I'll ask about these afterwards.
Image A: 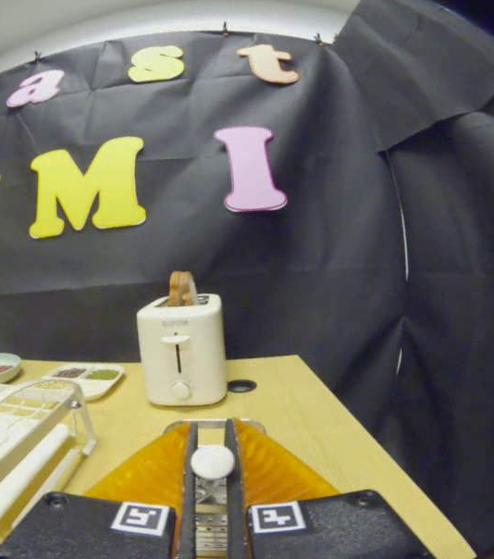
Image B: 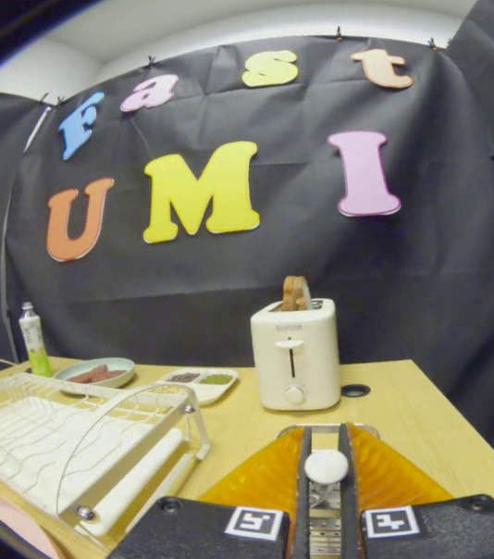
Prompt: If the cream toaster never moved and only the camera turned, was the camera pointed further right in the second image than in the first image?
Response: No

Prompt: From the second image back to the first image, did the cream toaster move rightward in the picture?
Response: No

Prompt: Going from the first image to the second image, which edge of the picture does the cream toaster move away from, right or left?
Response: Left

